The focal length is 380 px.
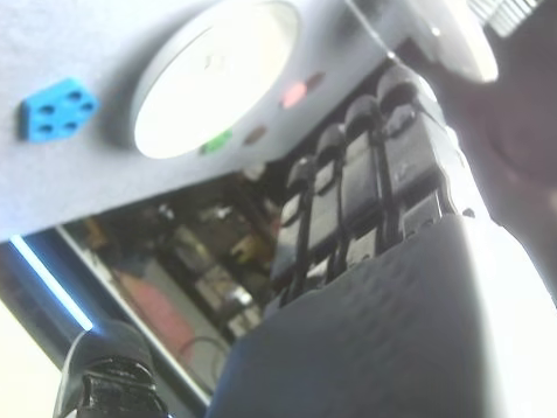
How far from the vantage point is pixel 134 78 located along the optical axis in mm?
290

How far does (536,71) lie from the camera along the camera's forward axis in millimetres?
674

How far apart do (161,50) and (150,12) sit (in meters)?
0.03

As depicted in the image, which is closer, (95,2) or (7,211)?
(95,2)

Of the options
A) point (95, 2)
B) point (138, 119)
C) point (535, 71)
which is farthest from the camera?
point (535, 71)

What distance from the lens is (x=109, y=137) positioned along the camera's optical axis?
330mm

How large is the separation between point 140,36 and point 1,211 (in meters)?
0.18

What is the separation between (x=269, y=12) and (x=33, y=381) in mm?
712

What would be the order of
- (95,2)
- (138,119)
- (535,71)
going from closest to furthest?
(95,2), (138,119), (535,71)

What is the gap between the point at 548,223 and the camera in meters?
0.79

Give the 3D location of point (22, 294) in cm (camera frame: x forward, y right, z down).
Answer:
(71.1, -46.5, 15.7)

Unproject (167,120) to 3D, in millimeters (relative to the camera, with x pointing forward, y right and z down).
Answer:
(358, -100, -80)

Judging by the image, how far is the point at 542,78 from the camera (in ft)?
2.21

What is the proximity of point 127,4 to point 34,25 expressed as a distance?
0.177ft

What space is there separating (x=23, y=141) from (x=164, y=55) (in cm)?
10.9

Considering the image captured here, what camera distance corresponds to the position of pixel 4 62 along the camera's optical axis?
20.4 centimetres

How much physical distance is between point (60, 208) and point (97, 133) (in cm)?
10.5

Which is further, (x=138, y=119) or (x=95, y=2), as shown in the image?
(x=138, y=119)

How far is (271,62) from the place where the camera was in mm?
382

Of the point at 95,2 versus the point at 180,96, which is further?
the point at 180,96

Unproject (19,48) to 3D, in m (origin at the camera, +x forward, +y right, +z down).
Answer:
(0.204, -0.133, -0.082)

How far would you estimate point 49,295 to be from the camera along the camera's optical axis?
0.73 metres

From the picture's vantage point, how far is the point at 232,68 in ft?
1.19
